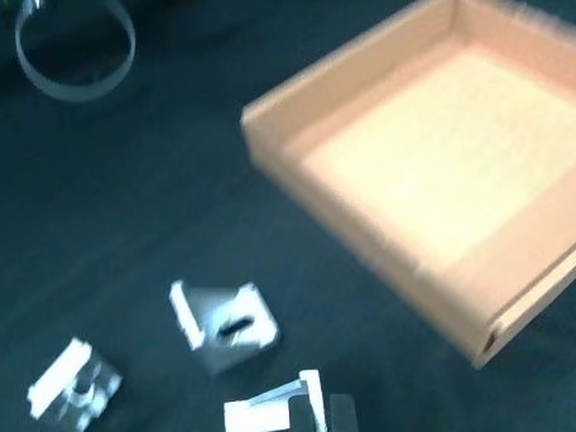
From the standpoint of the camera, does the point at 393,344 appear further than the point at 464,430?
Yes

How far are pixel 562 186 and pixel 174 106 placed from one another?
279 millimetres

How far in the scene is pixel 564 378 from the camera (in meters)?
0.239

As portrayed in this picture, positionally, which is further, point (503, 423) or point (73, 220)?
point (73, 220)

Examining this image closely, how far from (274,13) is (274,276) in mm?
274

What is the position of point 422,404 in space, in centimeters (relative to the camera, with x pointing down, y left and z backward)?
(9.2, -6.5, -23.8)

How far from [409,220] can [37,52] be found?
37.2 cm

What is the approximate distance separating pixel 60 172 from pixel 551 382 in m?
0.338

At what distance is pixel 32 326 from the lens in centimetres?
28.7

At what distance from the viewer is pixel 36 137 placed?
0.387 meters

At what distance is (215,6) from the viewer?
47.2 cm

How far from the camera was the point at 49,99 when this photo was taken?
1.358 ft

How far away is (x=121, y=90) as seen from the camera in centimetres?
41.1

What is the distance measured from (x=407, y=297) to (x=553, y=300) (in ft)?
0.251

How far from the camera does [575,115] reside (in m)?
0.341

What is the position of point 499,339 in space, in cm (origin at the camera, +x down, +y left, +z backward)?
(5.7, -9.7, -22.7)

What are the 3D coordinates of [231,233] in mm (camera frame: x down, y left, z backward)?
(11, 35, -312)

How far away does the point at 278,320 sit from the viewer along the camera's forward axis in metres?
0.273

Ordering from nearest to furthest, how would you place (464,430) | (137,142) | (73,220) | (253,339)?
1. (464,430)
2. (253,339)
3. (73,220)
4. (137,142)

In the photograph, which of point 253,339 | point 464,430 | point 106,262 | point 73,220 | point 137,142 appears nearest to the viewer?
point 464,430

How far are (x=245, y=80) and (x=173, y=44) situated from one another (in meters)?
0.089

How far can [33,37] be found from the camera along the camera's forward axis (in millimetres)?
470

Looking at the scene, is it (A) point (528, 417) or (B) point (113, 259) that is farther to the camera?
(B) point (113, 259)
